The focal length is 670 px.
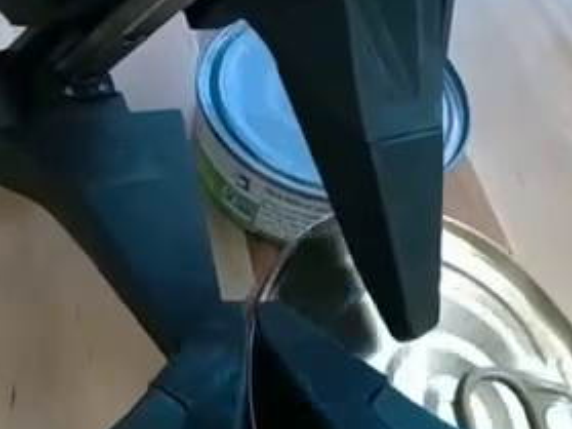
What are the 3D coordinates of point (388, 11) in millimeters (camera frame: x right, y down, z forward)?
(17, -34, 115)

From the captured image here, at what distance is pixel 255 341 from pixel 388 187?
1.46 inches

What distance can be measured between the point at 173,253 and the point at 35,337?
0.06 meters

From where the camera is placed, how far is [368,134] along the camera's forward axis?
0.11 metres

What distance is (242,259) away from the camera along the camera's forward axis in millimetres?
208

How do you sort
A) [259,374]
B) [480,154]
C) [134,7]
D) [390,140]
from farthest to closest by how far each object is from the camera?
[480,154] → [134,7] → [390,140] → [259,374]

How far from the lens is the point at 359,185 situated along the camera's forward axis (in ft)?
0.37

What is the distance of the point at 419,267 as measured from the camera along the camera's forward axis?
4.70 inches

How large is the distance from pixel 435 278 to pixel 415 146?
24 mm

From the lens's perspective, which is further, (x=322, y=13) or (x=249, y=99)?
(x=249, y=99)

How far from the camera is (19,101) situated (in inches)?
5.88

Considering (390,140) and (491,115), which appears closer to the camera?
(390,140)

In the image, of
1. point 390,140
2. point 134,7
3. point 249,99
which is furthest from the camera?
point 249,99

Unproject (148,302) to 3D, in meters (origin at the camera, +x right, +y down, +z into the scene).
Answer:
(-0.031, 0.020, 0.149)

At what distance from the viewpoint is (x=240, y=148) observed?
0.19m

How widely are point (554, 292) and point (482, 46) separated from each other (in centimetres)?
11.2

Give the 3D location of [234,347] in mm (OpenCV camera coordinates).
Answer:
(-7, 17, 86)

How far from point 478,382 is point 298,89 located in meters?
0.07

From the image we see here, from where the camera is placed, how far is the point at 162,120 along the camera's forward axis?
176 mm

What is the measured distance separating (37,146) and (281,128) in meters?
0.08

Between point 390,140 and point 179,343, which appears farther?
point 179,343

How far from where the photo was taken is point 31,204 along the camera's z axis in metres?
0.20

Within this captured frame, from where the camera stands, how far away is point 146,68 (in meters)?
0.24
